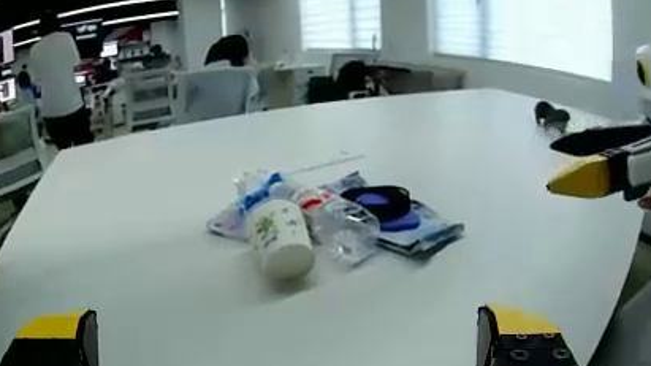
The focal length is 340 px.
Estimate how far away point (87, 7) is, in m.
5.06
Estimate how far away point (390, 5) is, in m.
3.03
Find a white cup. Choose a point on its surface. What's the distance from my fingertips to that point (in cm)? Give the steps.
Where the fingertips would meet: pixel (270, 301), depth ≈ 12.4 cm
White cup: pixel (277, 228), depth ≈ 34.7 cm
Forward = object depth − fingertip depth = 34.7 − 12.4 = 22.3 cm
Right of the fingertips ≈ 0.3 cm
Down from the fingertips ≈ 0.9 cm
Distance = √(forward² + right² + down²) = √(22.3² + 0.3² + 0.9²) = 22.3 cm
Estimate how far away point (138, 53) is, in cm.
562.1
